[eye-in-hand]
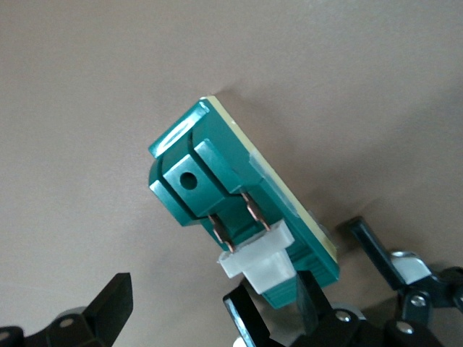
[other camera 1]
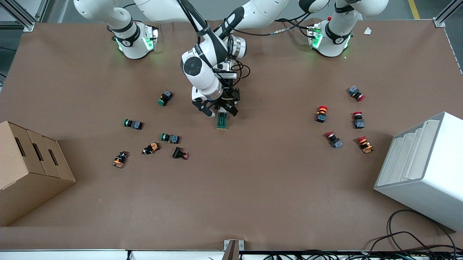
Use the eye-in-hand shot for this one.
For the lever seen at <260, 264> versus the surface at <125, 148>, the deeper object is the surface at <125, 148>.
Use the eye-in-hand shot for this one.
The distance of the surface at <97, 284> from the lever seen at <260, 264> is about 0.167 m.
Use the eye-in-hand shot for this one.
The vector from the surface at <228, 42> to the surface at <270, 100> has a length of 0.039 m.
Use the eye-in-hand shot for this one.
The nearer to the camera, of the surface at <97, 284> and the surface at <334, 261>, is the surface at <334, 261>.
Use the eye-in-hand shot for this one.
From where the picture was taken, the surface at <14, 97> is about 0.197 m away.
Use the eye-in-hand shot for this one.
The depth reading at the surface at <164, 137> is 0.151 m.
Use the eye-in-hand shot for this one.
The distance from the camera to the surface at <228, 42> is 0.150 m.
